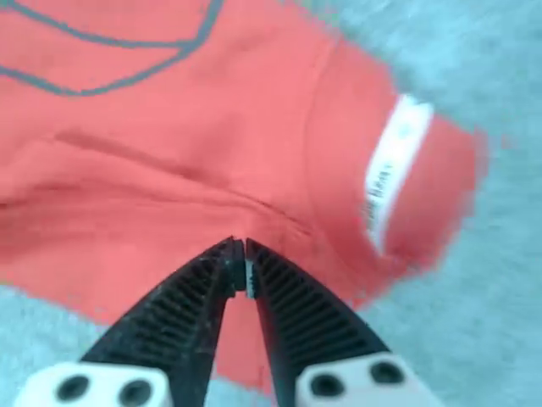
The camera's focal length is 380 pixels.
In this image, which is closer: the point at [194, 47] or the point at [321, 259]?
=> point at [194, 47]
The shirt located at [170, 127] — depth in millimetres? Leave out the unit.
=> 137
Now find how far the shirt located at [170, 127] is from the point at [215, 172]. I need it in millimetres. Leave out the unit.
=> 22
